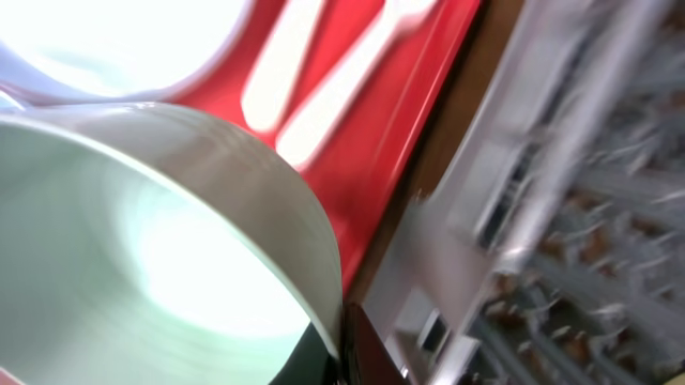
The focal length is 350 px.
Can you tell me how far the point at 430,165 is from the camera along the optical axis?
21.5cm

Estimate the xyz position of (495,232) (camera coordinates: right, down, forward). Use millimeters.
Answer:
(64, 17, 142)

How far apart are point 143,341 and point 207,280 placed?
0.107 ft

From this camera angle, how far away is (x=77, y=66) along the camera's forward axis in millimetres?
197

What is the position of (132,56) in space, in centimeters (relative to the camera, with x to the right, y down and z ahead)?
(-11.9, -7.8, 19.7)

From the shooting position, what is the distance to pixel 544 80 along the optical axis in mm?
158

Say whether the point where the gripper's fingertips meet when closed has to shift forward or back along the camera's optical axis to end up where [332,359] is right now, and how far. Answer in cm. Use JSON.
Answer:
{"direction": "back", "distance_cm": 2.7}

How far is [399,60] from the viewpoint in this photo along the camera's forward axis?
210 mm

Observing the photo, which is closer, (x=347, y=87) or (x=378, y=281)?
(x=347, y=87)

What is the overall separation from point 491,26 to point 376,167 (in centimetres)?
10.5

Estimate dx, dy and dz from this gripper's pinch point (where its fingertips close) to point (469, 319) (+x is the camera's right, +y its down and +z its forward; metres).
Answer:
(0.052, 0.016, 0.042)

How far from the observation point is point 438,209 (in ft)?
0.615

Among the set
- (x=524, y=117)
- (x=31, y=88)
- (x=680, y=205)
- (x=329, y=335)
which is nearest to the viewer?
(x=329, y=335)

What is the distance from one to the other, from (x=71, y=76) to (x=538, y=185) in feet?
0.810

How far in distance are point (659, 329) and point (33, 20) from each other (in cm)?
43.1

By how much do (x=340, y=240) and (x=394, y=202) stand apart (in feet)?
0.140

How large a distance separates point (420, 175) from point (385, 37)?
8.4cm

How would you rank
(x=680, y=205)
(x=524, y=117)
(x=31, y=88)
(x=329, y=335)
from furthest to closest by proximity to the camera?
(x=680, y=205) > (x=31, y=88) > (x=524, y=117) > (x=329, y=335)

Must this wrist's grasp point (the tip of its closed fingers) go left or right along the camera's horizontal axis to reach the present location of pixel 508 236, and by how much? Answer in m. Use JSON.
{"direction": "right", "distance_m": 0.066}

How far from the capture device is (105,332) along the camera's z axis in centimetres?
12.9

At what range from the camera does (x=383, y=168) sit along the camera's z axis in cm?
21.6

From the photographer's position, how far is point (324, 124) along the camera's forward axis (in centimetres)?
20.7

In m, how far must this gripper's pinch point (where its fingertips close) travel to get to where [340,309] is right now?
0.012

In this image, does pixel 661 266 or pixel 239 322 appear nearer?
pixel 239 322

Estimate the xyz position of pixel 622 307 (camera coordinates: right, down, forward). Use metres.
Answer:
(0.191, 0.078, 0.231)

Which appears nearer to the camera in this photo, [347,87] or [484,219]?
[484,219]

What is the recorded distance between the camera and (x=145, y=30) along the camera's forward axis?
196mm
